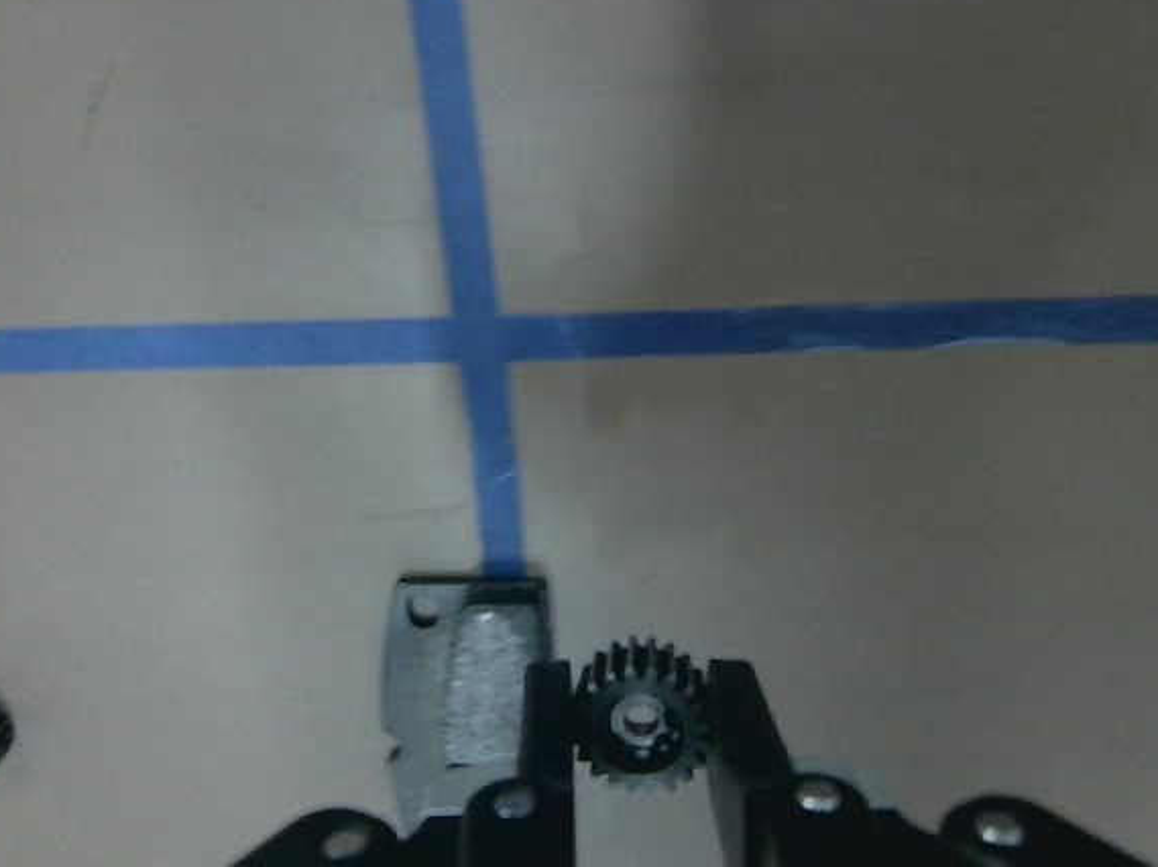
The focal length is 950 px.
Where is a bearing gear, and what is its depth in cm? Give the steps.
Position in the image: (644, 735)
Opposite edges: (643, 644), (643, 786)
Size in the image = 786 - 644 = 142 px
Actual size ~ 2.2 cm
Distance = focal length * actual size / size in the image = 950 * 2.2 / 142 = 14.7 cm
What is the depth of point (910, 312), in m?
0.199
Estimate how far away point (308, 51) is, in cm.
18.5
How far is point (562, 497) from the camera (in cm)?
21.7
